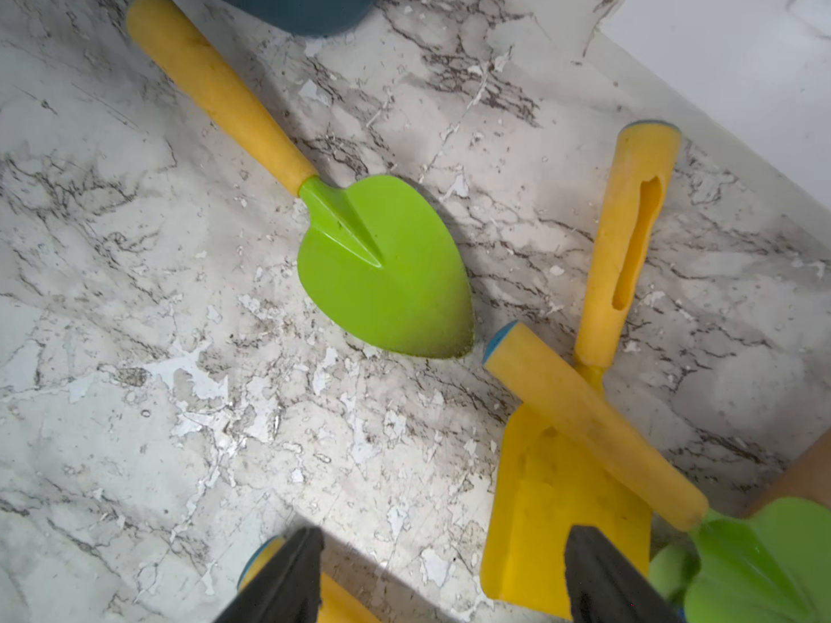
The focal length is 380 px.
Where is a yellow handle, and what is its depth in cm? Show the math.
Pixel: (165, 32)
Opposite edges: (203, 110), (238, 77)
Apparent size = sqrt((238 - 203)^2 + (110 - 77)^2) = 48 px
Physical size: about 2.2 cm
Depth = focal length * physical size / apparent size = 380 * 2.2 / 48 = 17.4 cm
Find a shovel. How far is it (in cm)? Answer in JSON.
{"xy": [381, 269], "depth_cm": 19.2}
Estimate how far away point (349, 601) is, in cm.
16.7
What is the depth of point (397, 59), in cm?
20.3
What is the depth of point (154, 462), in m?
0.193
